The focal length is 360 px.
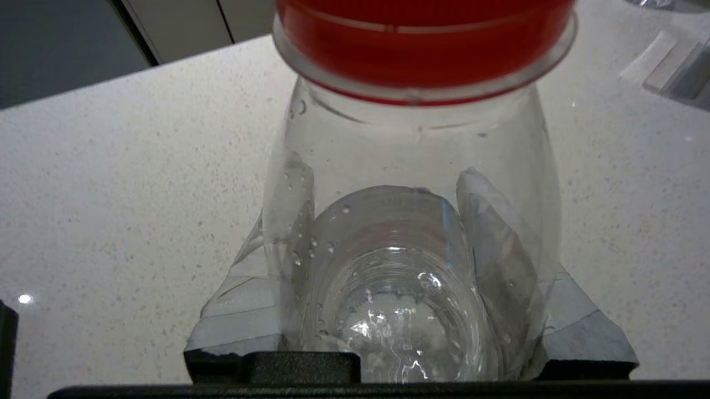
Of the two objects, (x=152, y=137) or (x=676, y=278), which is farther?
(x=152, y=137)

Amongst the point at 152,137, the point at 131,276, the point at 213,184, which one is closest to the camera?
the point at 131,276

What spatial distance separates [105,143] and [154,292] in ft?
0.622

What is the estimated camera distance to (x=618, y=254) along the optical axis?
255 millimetres

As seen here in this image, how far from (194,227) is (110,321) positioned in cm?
8.7

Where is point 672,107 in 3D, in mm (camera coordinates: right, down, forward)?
(297, -88, 332)

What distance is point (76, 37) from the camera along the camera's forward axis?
133.2cm

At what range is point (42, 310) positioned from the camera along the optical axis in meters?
0.262

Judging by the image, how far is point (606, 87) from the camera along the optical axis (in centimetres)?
35.5

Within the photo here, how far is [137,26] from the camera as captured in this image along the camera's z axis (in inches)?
56.76

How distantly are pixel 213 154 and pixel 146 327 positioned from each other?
16.2 cm

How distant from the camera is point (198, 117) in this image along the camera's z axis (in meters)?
0.373

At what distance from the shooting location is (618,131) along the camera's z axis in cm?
32.1

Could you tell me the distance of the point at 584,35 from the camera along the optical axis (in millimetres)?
408

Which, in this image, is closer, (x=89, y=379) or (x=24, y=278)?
(x=89, y=379)

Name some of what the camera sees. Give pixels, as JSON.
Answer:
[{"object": "bottle", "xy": [410, 139]}]

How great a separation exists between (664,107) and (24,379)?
55.8cm

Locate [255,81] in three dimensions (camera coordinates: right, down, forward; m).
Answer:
(-0.113, -0.135, 0.402)
